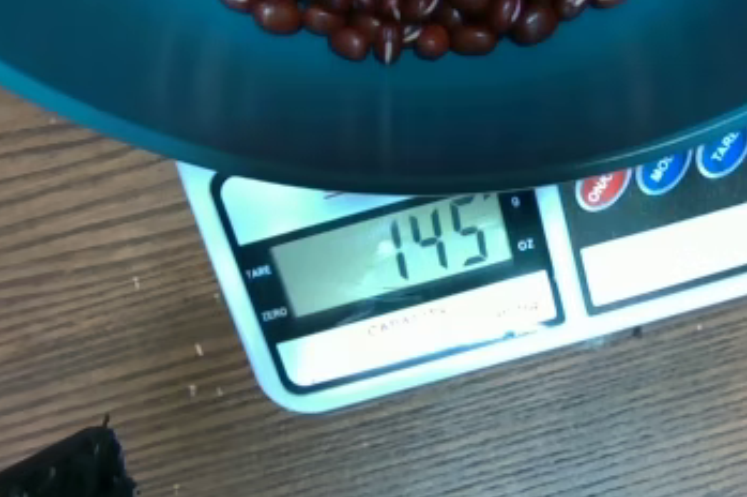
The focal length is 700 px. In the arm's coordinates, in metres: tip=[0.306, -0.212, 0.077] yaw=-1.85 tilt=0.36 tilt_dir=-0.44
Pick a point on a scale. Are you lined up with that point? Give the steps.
Scale: pixel (394, 290)
Where the gripper would land: (450, 338)
Error right in the image ≈ -0.013 m
Error up in the image ≈ 0.012 m
Image right, in the arm's axes = (cos(yaw), sin(yaw)) = (cos(-1.85), sin(-1.85)) = (-0.276, -0.961)
Image up, in the arm's axes = (-sin(yaw), cos(yaw)) = (0.961, -0.276)
Move = error right × image right + error up × image up = -0.013 × (-0.276, -0.961) + 0.012 × (0.961, -0.276) = (0.015, 0.009) m
Target = tip + move = (0.306, -0.212) + (0.015, 0.009) = (0.321, -0.203) m
Distance to move = √(0.015² + 0.009²) = 0.017 m
Lined up (within 0.02 m)? 0.017 < 0.02, so yes
